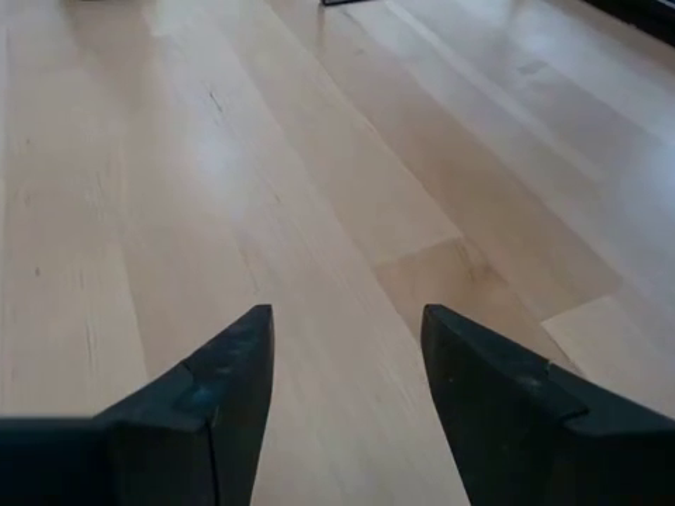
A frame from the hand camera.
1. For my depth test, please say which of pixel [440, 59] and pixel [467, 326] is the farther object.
pixel [440, 59]
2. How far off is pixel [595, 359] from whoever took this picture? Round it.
about 17 centimetres
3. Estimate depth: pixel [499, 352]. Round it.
about 8 centimetres
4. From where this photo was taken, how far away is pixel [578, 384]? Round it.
about 7 centimetres
